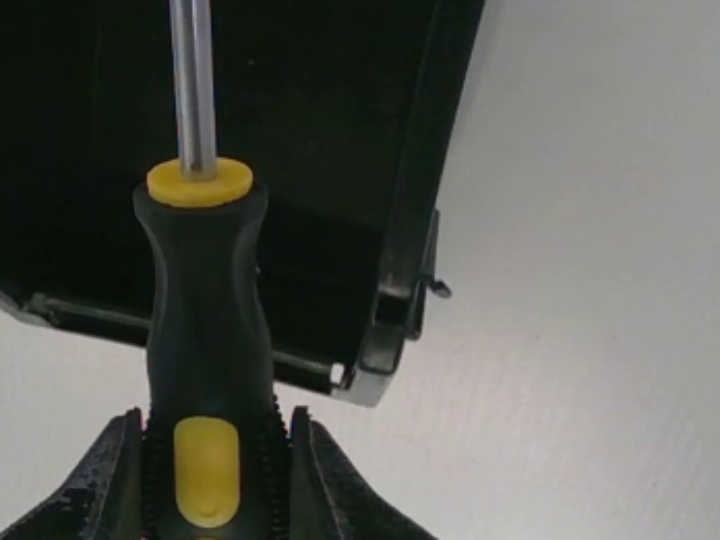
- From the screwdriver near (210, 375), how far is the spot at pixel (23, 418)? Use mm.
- 240 millimeters
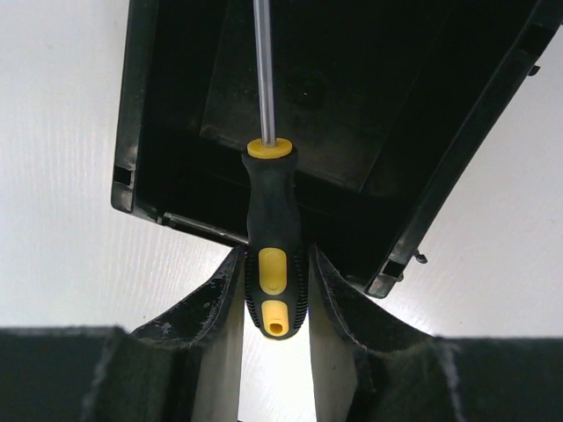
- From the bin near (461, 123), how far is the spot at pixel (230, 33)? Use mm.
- 121 millimeters
